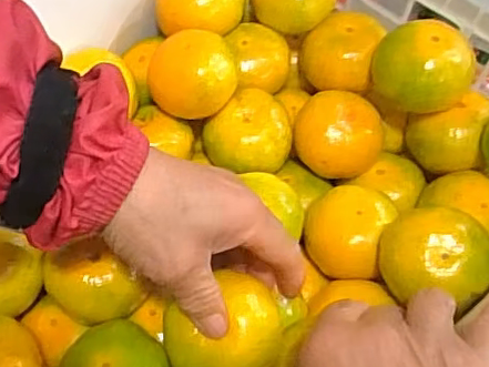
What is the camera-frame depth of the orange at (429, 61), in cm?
44.6
